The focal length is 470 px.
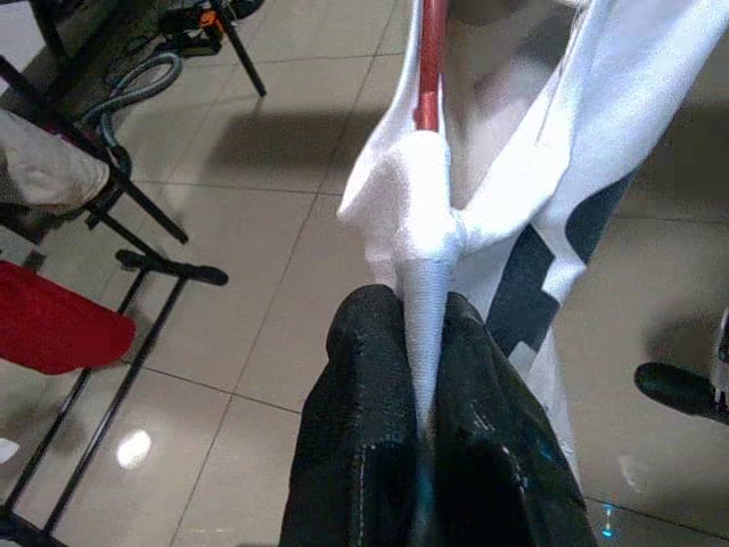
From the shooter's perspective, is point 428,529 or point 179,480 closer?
point 428,529

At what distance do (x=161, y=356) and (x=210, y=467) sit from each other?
0.988 ft

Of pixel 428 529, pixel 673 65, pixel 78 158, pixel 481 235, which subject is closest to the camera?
pixel 428 529

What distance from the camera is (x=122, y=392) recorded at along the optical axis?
1058mm

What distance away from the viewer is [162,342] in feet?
3.605

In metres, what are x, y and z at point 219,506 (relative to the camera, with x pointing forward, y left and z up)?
(0.893, 0.290, -0.453)

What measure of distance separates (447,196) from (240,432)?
0.978m

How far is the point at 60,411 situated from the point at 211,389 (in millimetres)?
390

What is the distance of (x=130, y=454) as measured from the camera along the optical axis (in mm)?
987

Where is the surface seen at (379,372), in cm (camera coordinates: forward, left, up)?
(6.4, -0.2, -1.4)

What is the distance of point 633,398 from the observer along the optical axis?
0.792m

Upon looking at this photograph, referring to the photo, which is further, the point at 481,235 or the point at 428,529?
the point at 481,235

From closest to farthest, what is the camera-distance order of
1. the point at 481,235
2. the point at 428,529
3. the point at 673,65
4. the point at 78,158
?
the point at 428,529
the point at 481,235
the point at 673,65
the point at 78,158

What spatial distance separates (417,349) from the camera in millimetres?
69

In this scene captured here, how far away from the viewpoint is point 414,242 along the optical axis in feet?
0.230

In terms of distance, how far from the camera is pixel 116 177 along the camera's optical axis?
100.3cm

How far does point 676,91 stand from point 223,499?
987 mm

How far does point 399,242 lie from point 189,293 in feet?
3.824

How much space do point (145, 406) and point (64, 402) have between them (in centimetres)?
22.7

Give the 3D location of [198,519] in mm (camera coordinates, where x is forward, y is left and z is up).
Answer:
(892, 330, -477)

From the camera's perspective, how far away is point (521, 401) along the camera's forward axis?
0.205ft

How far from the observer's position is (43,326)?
2.857ft

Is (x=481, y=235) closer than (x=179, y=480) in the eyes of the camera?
Yes
